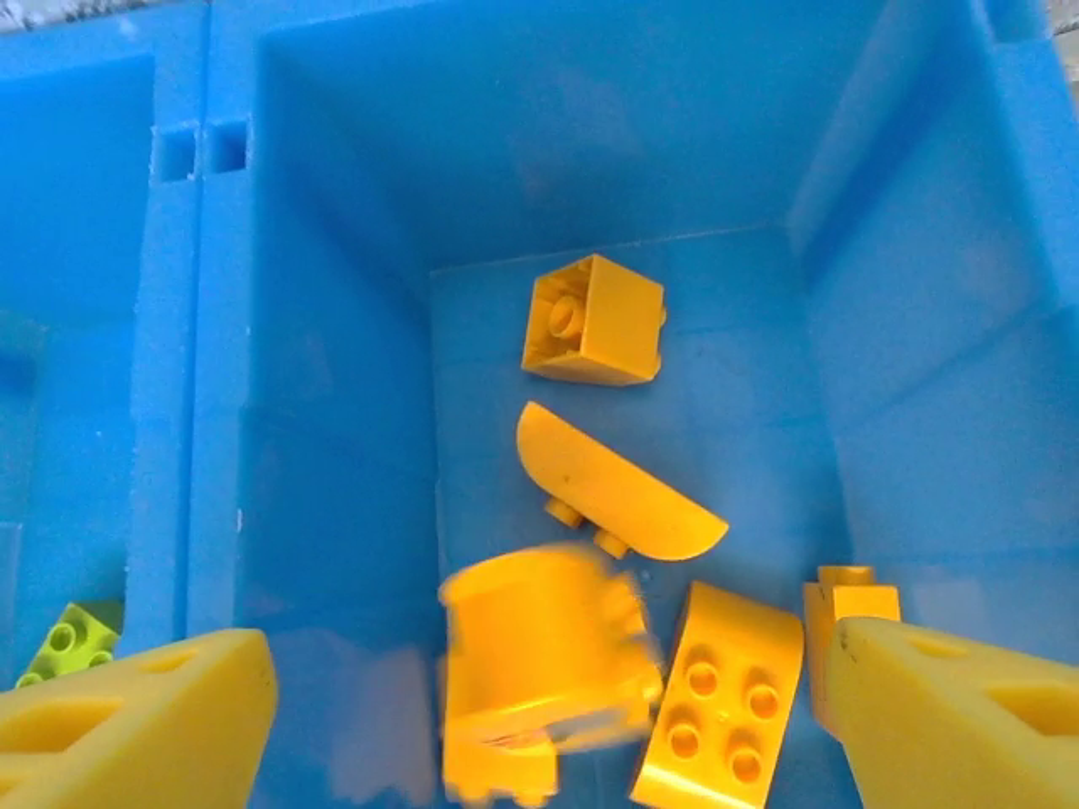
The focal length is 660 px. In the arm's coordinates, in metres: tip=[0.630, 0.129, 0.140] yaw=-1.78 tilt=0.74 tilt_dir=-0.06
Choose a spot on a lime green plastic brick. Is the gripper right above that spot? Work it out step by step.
Lime green plastic brick: at (85, 636)
Spot straight below the gripper: (581, 636)
Gap right in the image: about -0.154 m
Gap up in the image: about 0.000 m
Image right, in the arm's axes = (cos(yaw), sin(yaw)) = (cos(-1.78), sin(-1.78)) = (-0.208, -0.978)
Image up, in the arm's axes = (-sin(yaw), cos(yaw)) = (0.978, -0.208)
Move = gap right * image right + gap up * image up = -0.154 * (-0.208, -0.978) + 0.000 * (0.978, -0.208) = (0.032, 0.151) m
New position = tip + move = (0.630, 0.129) + (0.032, 0.151) = (0.662, 0.280) m
Distance to move = sqrt(0.032^2 + 0.151^2) = 0.154 m
Lined up (within 0.02 m)? 0.154 >= 0.02, so no
